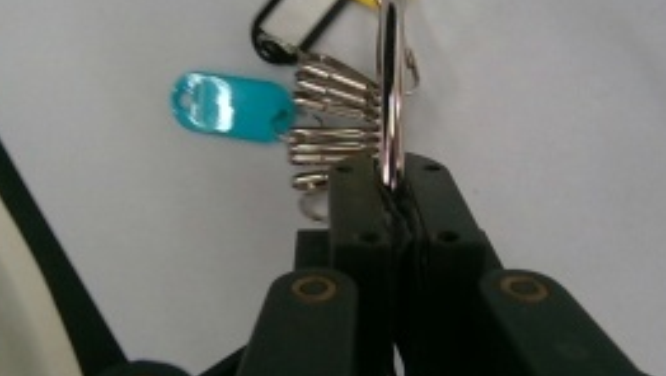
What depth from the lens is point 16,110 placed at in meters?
0.223

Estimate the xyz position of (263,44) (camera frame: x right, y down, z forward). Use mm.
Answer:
(-24, -50, 191)

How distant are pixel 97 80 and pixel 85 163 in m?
0.034

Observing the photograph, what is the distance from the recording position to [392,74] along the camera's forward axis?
125 millimetres

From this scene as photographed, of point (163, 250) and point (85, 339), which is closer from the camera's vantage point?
point (163, 250)

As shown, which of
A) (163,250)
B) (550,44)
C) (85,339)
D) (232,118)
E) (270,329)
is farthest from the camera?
(85,339)

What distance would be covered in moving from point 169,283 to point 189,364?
0.034m

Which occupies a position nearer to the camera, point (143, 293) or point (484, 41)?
point (484, 41)

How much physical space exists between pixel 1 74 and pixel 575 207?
0.733ft

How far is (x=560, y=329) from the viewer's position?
0.063 m

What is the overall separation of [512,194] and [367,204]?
102 mm

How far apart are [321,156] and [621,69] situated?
3.85 inches

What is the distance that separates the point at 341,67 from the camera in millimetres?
181

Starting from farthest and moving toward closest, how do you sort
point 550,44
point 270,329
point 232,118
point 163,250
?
point 163,250 → point 232,118 → point 550,44 → point 270,329

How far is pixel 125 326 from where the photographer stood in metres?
0.226

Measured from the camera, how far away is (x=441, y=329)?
0.266ft

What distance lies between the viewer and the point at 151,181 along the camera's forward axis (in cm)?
21.3

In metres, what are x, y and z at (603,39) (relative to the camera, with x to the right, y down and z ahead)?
(0.084, -0.046, 0.168)

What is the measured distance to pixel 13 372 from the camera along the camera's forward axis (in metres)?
0.312

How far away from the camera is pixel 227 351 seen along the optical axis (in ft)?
0.712

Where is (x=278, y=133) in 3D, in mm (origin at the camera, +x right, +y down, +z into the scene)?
(-19, -19, 194)

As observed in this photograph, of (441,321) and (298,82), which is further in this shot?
(298,82)
